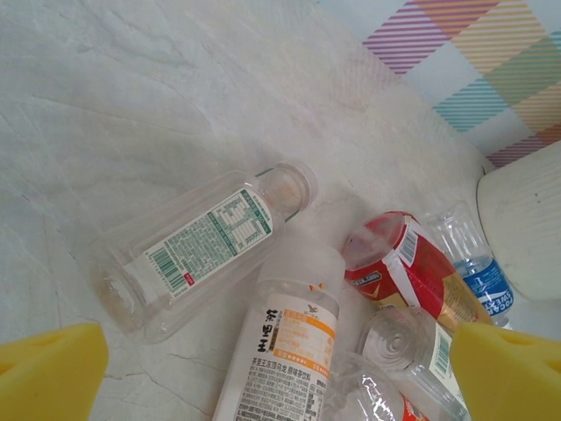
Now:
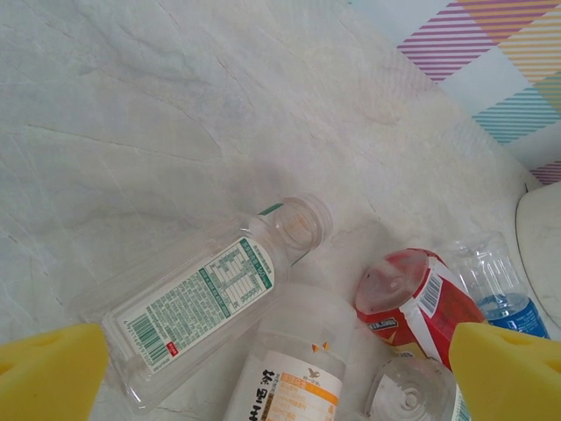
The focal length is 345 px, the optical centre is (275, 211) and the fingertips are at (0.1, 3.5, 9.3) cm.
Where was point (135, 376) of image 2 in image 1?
[157, 303]
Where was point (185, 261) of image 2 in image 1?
[194, 206]
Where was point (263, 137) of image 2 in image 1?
[248, 116]
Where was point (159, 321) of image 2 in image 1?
[176, 255]
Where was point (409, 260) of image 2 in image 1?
[387, 223]
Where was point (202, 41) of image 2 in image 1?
[188, 29]
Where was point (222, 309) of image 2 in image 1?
[229, 248]
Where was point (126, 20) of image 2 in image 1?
[117, 6]
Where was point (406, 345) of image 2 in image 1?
[389, 297]
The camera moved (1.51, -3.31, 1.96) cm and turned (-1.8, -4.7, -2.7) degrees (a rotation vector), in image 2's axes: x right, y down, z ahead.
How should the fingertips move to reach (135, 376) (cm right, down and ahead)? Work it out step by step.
In image 1: (157, 303)
Lens distortion: small
Without the rotation = (157, 303) rotated by (1.8, 4.7, 2.7) degrees = (185, 285)
Disparity in y = 285 − 376 = -91 px
Pixels from centre = 285 − 211 = 74 px
Depth = (focal length × move down − pixels from centre × move ahead) / disparity = (345 × (-3.31) − 74 × 1.96) / (-91) = (-1141.95 − 145.04) / (-91) = -1286.99 / (-91) = 14.1 cm
Right of the camera = (x − centre x) × depth / focal length = (135 − 275) × 14.1 / 345 = -5.7 cm
Down from the camera = (y − centre y) × depth / focal length = (376 − 211) × 14.1 / 345 = 6.7 cm
Offset = (right, down, depth) − fingertips = (-5.7, 6.7, 14.1) − (0.1, 3.5, 9.3) = (-5.8, 3.2, 4.8) cm
Would closing now pinch that exact spot? no
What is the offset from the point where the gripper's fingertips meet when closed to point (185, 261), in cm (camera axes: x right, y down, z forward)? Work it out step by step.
In image 1: (194, 206)
Lens distortion: small
Without the rotation = (194, 206) rotated by (1.8, 4.7, 2.7) degrees = (224, 192)
Disparity in y = 192 − 261 = -69 px
Pixels from centre = 192 − 211 = -19 px
Depth = (focal length × move down − pixels from centre × move ahead) / disparity = (345 × (-3.31) − (-19) × 1.96) / (-69) = (-1141.95 − (-37.24)) / (-69) = -1104.71 / (-69) = 16.0 cm
Right of the camera = (x − centre x) × depth / focal length = (185 − 275) × 16.0 / 345 = -4.2 cm
Down from the camera = (y − centre y) × depth / focal length = (261 − 211) × 16.0 / 345 = 2.3 cm
Offset = (right, down, depth) − fingertips = (-4.2, 2.3, 16.0) − (0.1, 3.5, 9.3) = (-4.3, -1.2, 6.7) cm
Would closing now pinch that exact spot? no
